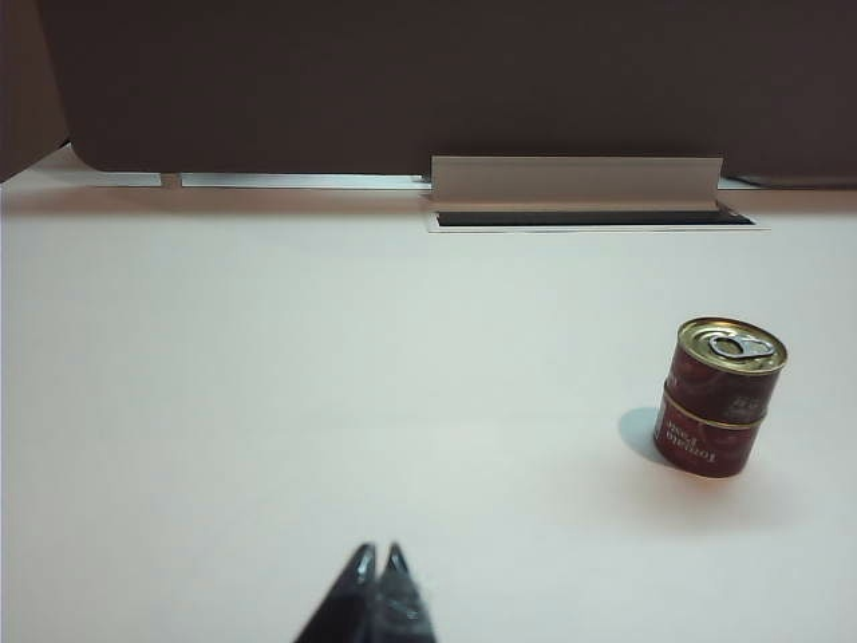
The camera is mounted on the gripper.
The left-right offset of the can at [727, 361] with respect to the end effector is 15.6 cm right.
To be level with the can at [727, 361], the gripper must still advance 20.4 cm.
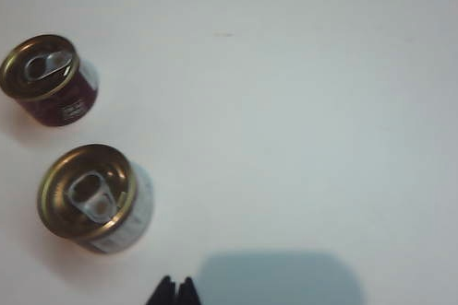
The left-right offset of the can at [42, 73] with respect to the end effector is 11.1 cm left.
To be level with the can at [42, 73], the gripper must still advance 19.3 cm.
